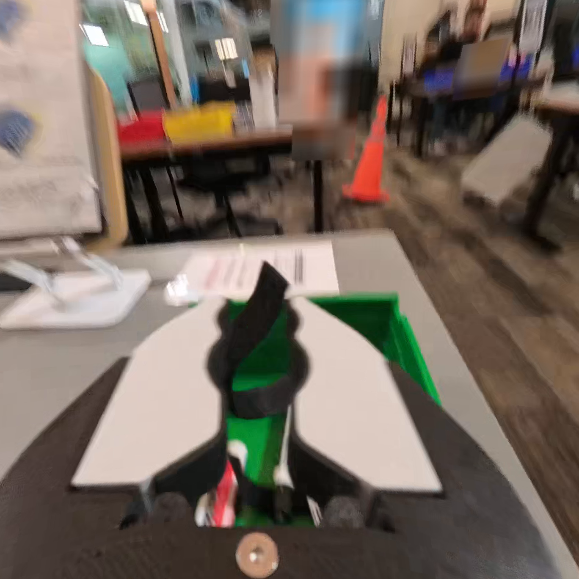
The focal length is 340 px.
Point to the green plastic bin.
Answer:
(398,335)

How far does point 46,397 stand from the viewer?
1.238ft

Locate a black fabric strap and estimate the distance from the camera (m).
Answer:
[257,318], 0.137 m

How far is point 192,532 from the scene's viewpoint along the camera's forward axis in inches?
1.90

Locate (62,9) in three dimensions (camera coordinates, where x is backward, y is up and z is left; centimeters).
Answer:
(-41.3, 32.7, 27.3)

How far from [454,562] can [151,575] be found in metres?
0.046

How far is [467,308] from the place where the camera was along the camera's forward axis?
1653 mm

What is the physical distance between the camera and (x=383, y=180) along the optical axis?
354.5 cm

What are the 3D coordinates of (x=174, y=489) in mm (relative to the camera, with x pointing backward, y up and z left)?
(-61, -40, 23)

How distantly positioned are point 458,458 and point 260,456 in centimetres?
26.6

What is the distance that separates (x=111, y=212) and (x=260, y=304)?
377mm

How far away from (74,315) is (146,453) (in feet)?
1.848

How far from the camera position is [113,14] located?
15.400 feet

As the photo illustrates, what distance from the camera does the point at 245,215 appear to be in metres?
2.519

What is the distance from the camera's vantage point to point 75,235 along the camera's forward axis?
0.426 m

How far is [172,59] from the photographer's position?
515.7 cm
